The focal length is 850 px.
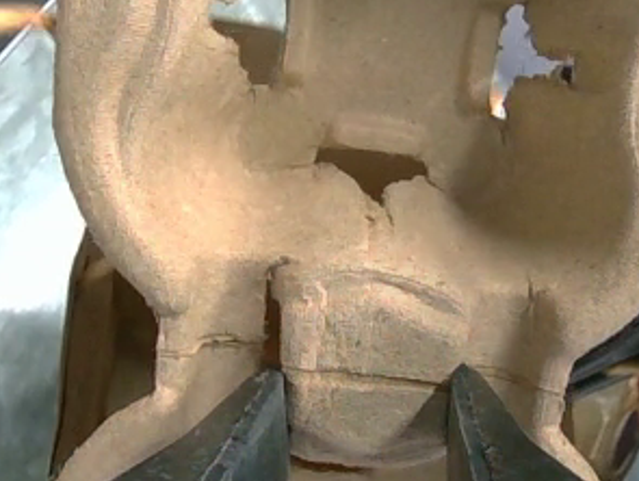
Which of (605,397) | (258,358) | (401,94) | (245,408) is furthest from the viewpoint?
(605,397)

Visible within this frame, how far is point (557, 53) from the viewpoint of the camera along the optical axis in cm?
15.0

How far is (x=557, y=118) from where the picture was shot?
0.148m

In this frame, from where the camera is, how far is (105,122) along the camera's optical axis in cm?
12.9

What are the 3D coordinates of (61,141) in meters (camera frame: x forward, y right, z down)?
(0.131, -0.038, -0.014)

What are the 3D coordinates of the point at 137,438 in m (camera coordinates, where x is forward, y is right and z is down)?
(0.139, -0.029, 0.032)

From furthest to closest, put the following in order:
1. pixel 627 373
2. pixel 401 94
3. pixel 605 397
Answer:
pixel 605 397 → pixel 627 373 → pixel 401 94

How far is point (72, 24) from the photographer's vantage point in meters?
0.125

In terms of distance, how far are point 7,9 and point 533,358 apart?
0.407m

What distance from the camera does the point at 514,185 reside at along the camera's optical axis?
156mm

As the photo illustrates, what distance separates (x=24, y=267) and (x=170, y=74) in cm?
34.6

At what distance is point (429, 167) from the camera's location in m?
0.165

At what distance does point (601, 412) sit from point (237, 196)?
0.535 meters

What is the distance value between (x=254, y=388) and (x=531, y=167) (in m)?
0.064

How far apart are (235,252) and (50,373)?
1.104ft

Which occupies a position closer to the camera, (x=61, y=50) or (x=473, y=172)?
(x=61, y=50)

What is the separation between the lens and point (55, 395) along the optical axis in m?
0.448

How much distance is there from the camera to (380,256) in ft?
0.474

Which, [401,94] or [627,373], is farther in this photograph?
[627,373]

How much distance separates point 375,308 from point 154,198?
1.55 inches

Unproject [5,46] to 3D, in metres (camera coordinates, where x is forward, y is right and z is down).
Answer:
(0.472, -0.165, -0.102)

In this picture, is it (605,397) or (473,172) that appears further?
(605,397)

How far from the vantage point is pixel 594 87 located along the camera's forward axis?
5.52 inches
